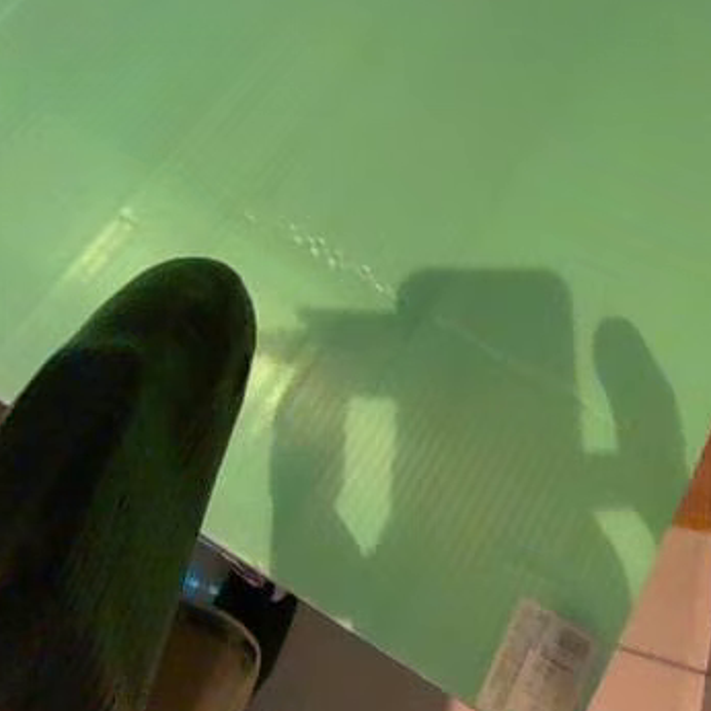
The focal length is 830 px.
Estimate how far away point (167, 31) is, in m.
0.237
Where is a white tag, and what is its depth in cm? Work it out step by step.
Position in the image: (531, 691)
Edge pixels: (496, 654), (580, 691)
Span in the image = sqrt((580 - 496)^2 + (691 - 654)^2) = 92 px
Real span: about 2.1 cm
Depth = focal length * real span / span in the image = 830 * 2.1 / 92 = 18.9 cm
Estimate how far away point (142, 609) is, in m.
0.070
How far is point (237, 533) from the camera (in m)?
0.190
